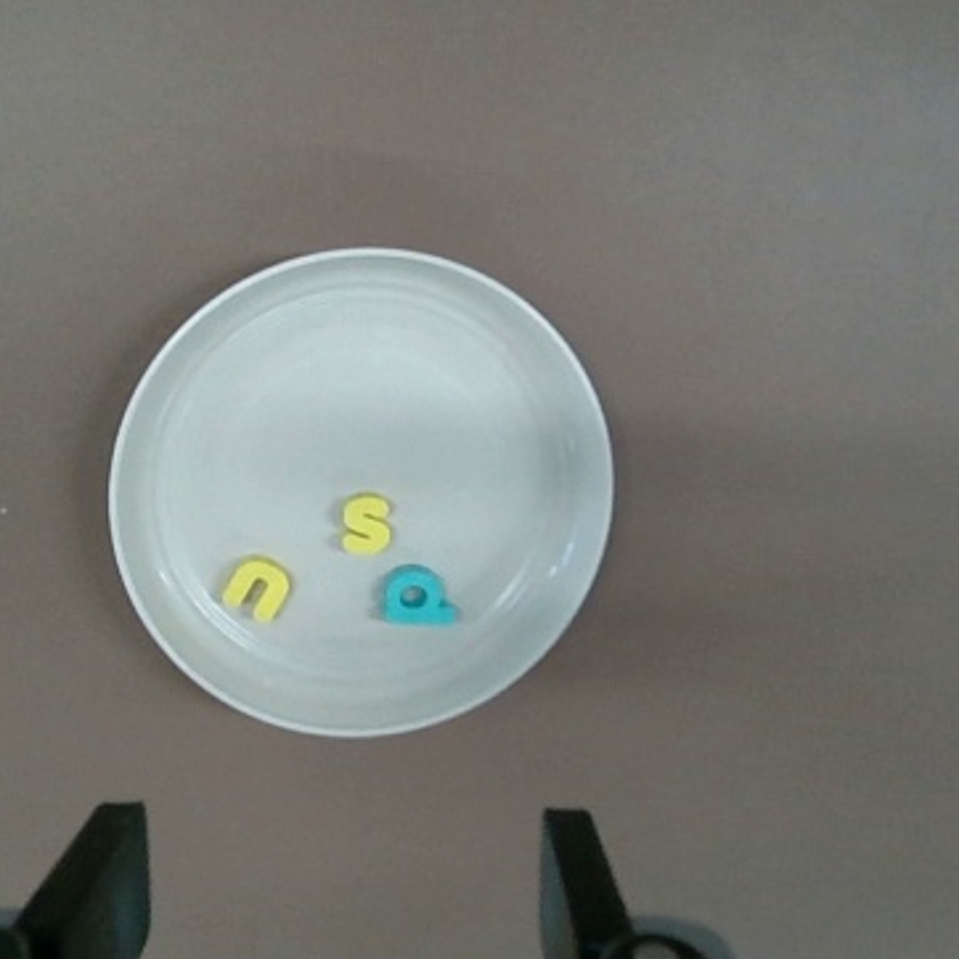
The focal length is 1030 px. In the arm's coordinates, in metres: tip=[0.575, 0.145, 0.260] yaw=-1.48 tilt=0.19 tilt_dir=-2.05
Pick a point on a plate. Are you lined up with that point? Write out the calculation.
Plate: at (361, 467)
Going straight down, the gripper lands at: (277, 494)
Gap right in the image ≈ 0.034 m
Gap up in the image ≈ 0.009 m
Image right, in the arm's axes = (cos(yaw), sin(yaw)) = (cos(-1.48), sin(-1.48)) = (0.091, -0.996)
Image up, in the arm's axes = (-sin(yaw), cos(yaw)) = (0.996, 0.091)
Move = gap right × image right + gap up × image up = 0.034 × (0.091, -0.996) + 0.009 × (0.996, 0.091) = (0.012, -0.033) m
New position = tip + move = (0.575, 0.145) + (0.012, -0.033) = (0.587, 0.112) m
Length of the move = √(0.012² + (-0.033)²) = 0.035 m
Lined up (within 0.02 m)? 0.035 ≥ 0.02, so no
